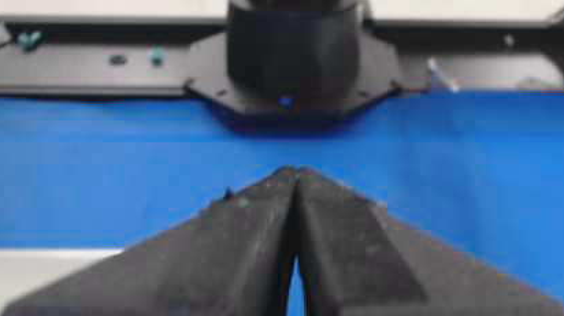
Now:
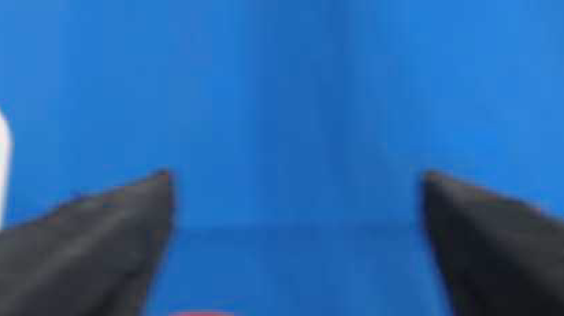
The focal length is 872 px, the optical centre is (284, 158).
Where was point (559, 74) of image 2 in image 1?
out of view
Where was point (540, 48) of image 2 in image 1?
out of view
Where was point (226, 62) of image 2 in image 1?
hidden
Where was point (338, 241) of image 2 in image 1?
out of view
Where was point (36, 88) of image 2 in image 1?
hidden
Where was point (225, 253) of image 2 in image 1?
out of view
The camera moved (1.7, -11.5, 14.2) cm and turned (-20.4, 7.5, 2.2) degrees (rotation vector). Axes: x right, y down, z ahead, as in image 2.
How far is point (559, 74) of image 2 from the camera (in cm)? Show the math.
Same point in image 1: out of view, so can't triangulate
Depth by eye ≈ 50.6 cm
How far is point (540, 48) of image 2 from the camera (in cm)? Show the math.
Same point in image 1: out of view, so can't triangulate
Depth by eye ≈ 51.9 cm
